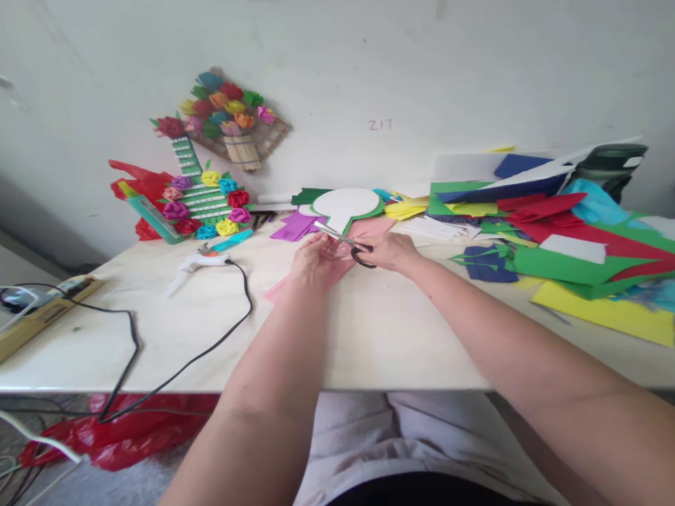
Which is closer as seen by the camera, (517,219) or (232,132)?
(517,219)

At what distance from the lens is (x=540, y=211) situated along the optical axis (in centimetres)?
39.8

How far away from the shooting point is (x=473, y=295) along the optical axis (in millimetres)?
249

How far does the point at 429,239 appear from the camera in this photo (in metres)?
0.471

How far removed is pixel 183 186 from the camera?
0.582 metres

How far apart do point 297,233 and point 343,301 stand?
29.4 cm

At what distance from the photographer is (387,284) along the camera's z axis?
1.202 ft

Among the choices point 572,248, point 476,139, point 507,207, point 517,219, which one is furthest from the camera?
point 476,139

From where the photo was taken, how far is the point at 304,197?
2.310ft

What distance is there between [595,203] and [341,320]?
531 mm

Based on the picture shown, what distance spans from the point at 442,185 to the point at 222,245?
2.179 feet

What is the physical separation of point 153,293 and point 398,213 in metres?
0.594

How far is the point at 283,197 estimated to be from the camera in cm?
73.4

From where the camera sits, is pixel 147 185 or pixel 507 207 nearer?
pixel 507 207

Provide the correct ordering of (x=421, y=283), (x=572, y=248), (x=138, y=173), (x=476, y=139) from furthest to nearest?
(x=476, y=139), (x=138, y=173), (x=572, y=248), (x=421, y=283)

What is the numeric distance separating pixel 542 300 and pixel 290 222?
559mm

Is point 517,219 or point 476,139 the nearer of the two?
point 517,219

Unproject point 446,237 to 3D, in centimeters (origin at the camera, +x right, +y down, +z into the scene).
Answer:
(23.0, -4.5, 47.0)

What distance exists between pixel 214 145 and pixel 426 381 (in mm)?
877

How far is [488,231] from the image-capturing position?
459 mm

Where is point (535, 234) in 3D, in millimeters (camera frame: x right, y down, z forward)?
(364, -45, 409)

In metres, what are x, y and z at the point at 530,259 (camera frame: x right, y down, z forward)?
(0.316, 0.013, 0.365)

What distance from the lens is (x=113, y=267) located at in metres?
0.532
